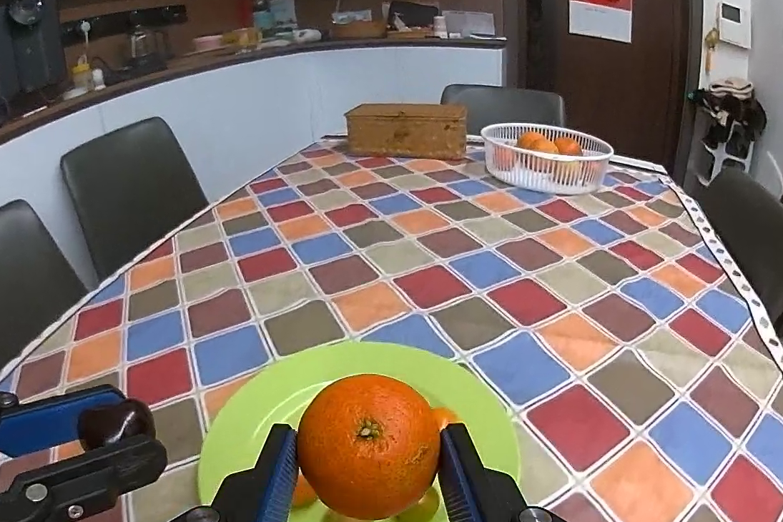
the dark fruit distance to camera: 5.1 inches.
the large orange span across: 1.5 inches.
